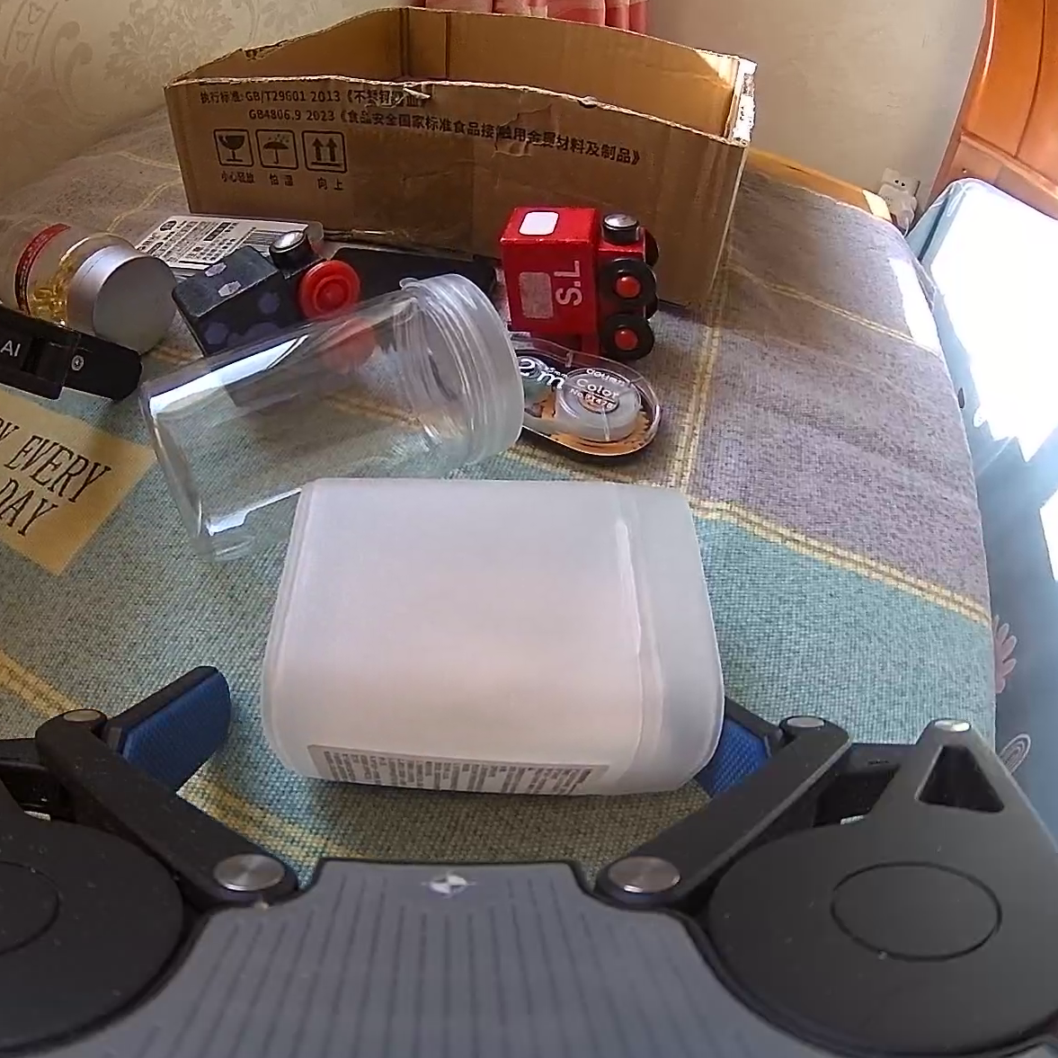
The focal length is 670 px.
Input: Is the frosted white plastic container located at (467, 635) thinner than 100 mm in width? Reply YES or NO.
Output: YES
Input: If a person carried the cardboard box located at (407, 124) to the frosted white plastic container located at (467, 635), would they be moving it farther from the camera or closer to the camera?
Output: closer
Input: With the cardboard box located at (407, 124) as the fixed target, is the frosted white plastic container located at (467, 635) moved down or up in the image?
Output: up
